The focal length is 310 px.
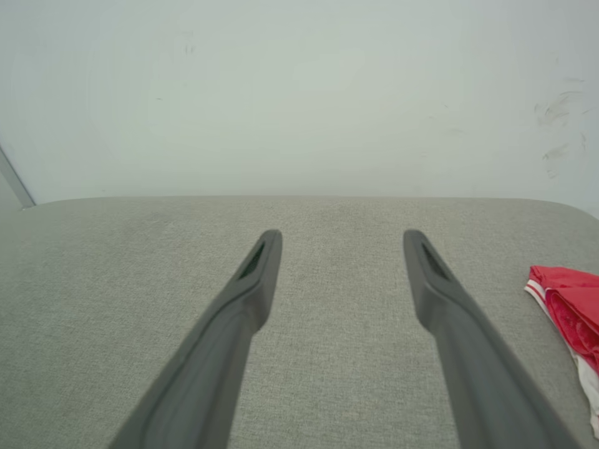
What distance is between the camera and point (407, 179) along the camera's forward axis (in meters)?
0.681

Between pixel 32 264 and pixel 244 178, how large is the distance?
43.9 cm

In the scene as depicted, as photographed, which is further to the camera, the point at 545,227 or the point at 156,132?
the point at 156,132

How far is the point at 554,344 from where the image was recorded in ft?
0.789

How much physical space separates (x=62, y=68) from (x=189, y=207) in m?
0.532

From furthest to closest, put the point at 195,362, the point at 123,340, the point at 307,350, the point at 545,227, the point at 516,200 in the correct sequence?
the point at 516,200 > the point at 545,227 > the point at 123,340 > the point at 307,350 > the point at 195,362

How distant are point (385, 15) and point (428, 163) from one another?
0.303 m

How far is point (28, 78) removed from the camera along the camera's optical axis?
0.795 meters

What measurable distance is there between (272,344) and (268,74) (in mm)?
557

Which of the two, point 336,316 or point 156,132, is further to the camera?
point 156,132

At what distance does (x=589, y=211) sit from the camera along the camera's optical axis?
0.607m

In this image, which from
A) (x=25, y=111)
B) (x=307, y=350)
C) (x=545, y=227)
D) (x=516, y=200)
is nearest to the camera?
(x=307, y=350)

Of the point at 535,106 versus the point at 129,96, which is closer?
the point at 535,106

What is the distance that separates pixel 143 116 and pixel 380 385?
787mm

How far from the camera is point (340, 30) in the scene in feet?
1.860

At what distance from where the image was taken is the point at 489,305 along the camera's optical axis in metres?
0.284

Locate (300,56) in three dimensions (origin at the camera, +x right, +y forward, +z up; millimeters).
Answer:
(2, 609, 338)

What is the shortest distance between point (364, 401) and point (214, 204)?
1.389 ft

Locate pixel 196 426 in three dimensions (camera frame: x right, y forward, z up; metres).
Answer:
(-0.018, 0.056, -0.036)

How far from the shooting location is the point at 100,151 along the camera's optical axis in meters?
0.857

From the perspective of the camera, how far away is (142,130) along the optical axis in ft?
2.587

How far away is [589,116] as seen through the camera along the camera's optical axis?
519 millimetres

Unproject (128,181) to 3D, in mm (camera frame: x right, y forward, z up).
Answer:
(-462, 886, 118)
